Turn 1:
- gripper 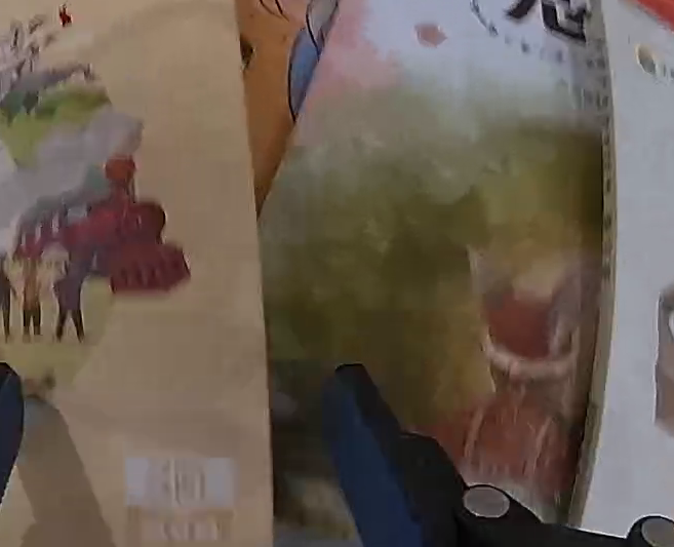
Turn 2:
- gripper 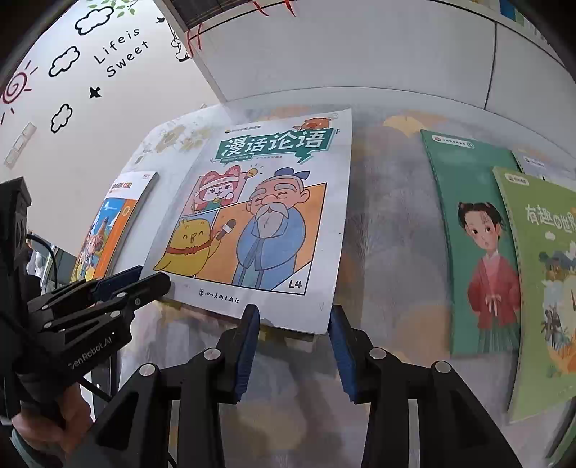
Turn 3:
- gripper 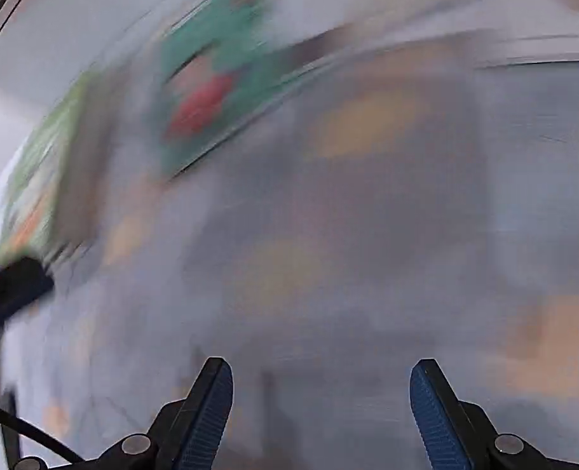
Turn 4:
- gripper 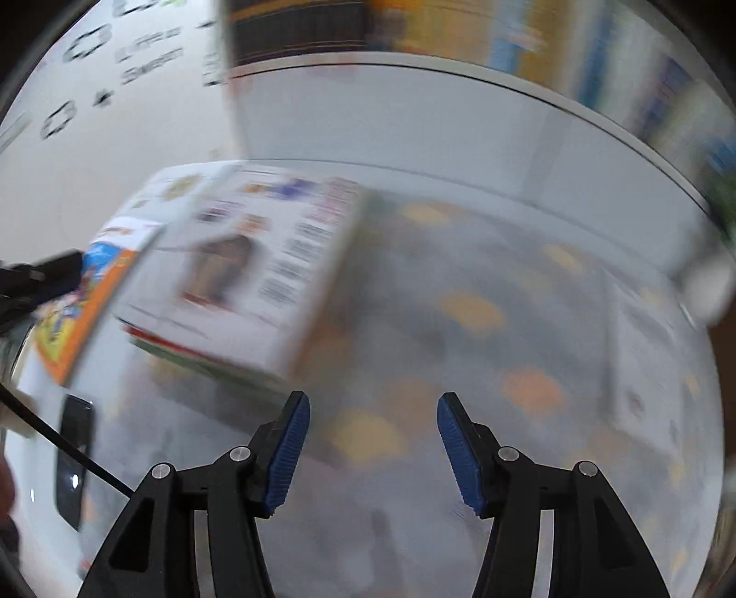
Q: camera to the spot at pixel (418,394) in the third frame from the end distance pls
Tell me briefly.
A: Close to 62 mm.
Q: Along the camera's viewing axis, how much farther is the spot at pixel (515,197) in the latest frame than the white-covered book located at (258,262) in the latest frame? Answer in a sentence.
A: I'd say 180 mm.
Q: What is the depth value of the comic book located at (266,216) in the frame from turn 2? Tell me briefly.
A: 170 mm, roughly.
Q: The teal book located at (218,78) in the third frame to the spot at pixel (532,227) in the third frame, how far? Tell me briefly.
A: Straight line: 244 mm.
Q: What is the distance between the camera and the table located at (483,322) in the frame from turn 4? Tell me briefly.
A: Looks like 233 mm.
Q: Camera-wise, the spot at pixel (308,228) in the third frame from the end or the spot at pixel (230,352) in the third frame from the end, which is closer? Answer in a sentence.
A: That's the spot at pixel (230,352) in the third frame from the end.
